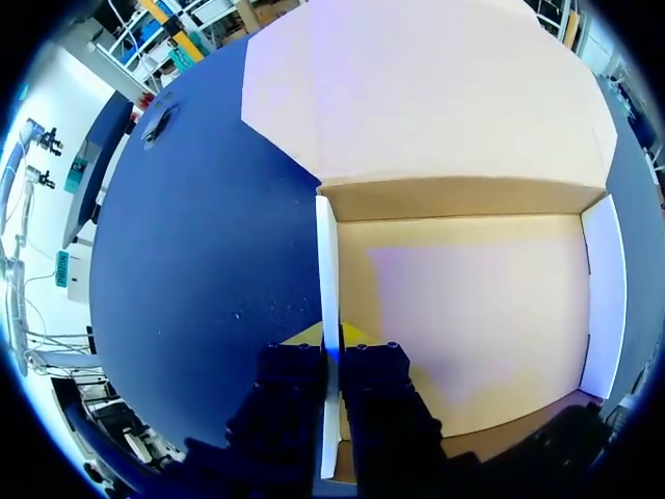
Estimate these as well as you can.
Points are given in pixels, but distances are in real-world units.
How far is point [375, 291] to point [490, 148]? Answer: about 3.4 inches
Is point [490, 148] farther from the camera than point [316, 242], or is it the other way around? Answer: point [316, 242]
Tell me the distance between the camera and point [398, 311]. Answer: about 4.0 inches
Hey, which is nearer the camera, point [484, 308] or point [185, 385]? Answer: point [484, 308]
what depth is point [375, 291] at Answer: about 4.2 inches
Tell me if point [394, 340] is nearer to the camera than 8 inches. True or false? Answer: true
